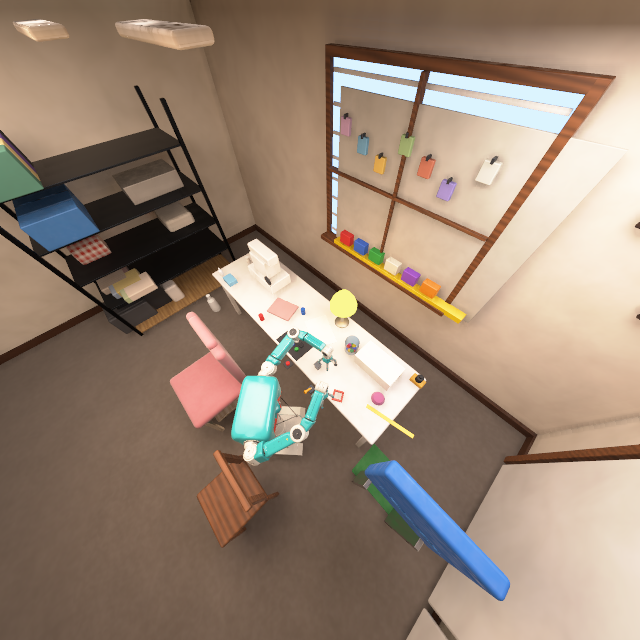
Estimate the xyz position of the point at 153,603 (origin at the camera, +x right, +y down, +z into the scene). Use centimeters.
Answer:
(-128.9, 219.4, 176.6)

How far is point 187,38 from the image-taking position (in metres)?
0.523

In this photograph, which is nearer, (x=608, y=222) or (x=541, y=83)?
(x=541, y=83)

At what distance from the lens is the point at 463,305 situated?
74.62 inches

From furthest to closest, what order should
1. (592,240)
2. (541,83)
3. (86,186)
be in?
1. (86,186)
2. (592,240)
3. (541,83)

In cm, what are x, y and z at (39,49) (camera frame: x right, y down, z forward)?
(-234.4, -226.0, 190.7)

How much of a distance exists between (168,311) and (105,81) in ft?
8.018

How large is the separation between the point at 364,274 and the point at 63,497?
147.94 inches

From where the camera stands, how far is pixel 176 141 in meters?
2.244

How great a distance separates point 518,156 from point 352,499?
8.922ft

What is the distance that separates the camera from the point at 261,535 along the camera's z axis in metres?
1.962

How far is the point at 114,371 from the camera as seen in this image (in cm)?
285.1

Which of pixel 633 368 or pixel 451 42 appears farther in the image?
pixel 633 368

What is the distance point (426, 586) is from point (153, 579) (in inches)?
85.33

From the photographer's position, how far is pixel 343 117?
168.5 centimetres

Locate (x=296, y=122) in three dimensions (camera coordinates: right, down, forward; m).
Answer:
(-0.224, -1.883, 2.175)

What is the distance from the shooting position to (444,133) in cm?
131.7

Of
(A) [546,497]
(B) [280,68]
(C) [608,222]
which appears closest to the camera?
(C) [608,222]

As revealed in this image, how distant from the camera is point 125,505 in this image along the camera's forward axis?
2.107 meters

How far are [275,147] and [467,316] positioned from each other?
2.708m

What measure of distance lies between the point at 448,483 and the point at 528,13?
3.042 meters

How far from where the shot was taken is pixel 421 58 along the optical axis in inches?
47.18

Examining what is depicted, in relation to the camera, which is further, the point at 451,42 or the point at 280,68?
the point at 280,68
